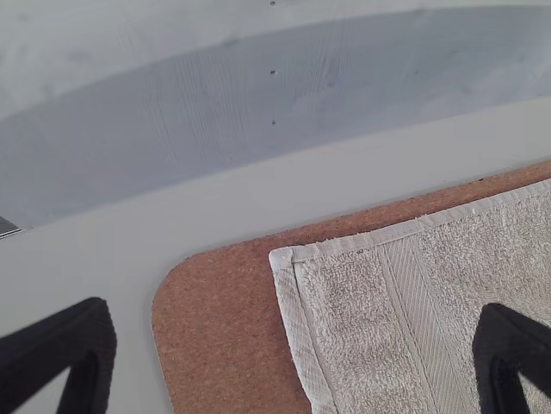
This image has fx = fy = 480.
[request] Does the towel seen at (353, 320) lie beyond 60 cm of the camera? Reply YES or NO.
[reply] NO
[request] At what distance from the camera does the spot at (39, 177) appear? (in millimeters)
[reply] About 224 mm.
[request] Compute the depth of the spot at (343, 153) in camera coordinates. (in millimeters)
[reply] It's about 296 mm away.
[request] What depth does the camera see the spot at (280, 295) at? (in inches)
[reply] It's 10.3 in away.
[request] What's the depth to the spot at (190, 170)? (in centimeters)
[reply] I'd estimate 27.5 cm.
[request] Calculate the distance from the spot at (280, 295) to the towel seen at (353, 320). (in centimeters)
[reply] Close to 4.3 cm.
